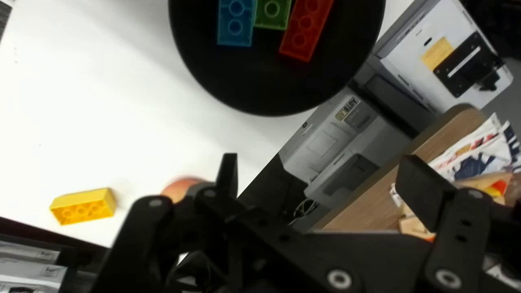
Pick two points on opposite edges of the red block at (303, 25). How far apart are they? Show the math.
Actual span ≈ 3.1 cm
Edge pixels: (289, 20), (320, 31)
Span in the image = √((320 - 289)² + (31 - 20)²) = 33 px
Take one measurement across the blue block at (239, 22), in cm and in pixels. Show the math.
Actual span ≈ 3.1 cm
Edge pixels: (218, 21), (254, 23)
Span in the image = √((254 - 218)² + (23 - 21)²) = 36 px
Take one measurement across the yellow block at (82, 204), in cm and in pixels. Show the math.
Actual span ≈ 3.7 cm
Edge pixels: (80, 192), (85, 221)
Span in the image = √((85 - 80)² + (221 - 192)²) = 29 px
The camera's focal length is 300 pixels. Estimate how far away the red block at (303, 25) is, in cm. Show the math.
Depth = focal length · actual span / span in the image = 300 · 3.1 / 33 = 28.2 cm
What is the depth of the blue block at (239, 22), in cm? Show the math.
Depth = focal length · actual span / span in the image = 300 · 3.1 / 36 = 25.8 cm
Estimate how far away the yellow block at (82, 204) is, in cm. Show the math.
Depth = focal length · actual span / span in the image = 300 · 3.7 / 29 = 38.3 cm
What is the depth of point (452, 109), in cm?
52.3
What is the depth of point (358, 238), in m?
0.093
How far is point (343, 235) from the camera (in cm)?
9.4
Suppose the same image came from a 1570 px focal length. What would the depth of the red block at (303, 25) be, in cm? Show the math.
Depth = focal length · actual span / span in the image = 1570 · 3.1 / 33 = 147.5 cm
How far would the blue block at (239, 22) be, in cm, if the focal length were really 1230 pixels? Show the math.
Depth = focal length · actual span / span in the image = 1230 · 3.1 / 36 = 105.9 cm
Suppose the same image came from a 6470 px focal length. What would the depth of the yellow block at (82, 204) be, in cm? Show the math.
Depth = focal length · actual span / span in the image = 6470 · 3.7 / 29 = 825.5 cm
